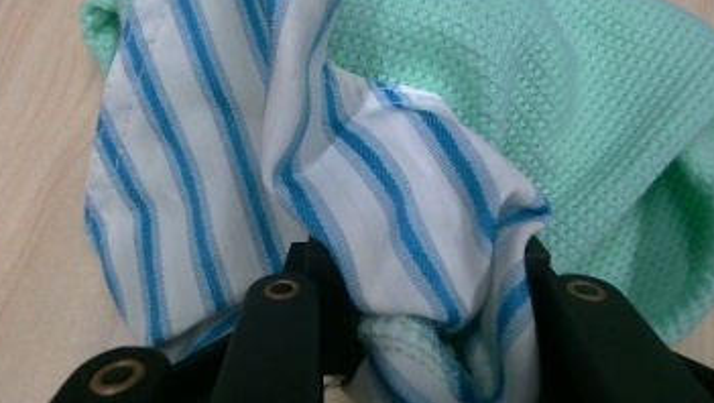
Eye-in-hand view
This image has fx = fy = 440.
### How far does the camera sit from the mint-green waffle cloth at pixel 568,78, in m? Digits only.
0.090

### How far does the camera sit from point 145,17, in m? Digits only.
0.084

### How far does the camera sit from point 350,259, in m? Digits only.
0.077

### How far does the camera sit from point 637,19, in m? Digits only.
0.092

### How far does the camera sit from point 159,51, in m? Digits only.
0.085

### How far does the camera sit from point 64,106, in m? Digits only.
0.123

